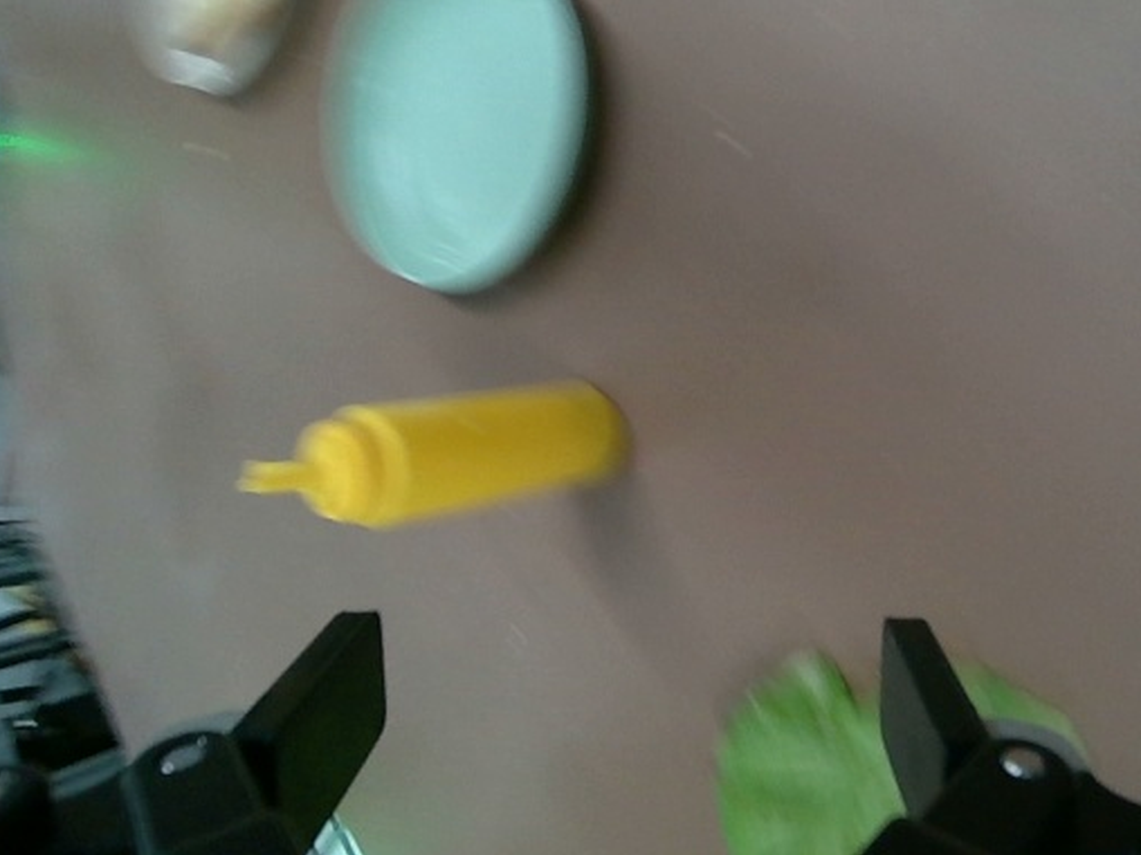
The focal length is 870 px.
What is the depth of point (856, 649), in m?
0.371
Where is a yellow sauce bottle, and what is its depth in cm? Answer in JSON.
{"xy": [380, 465], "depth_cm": 33.4}
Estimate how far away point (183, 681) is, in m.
0.707
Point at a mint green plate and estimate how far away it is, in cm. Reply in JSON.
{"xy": [454, 106], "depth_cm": 49.5}
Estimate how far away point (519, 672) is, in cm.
48.7
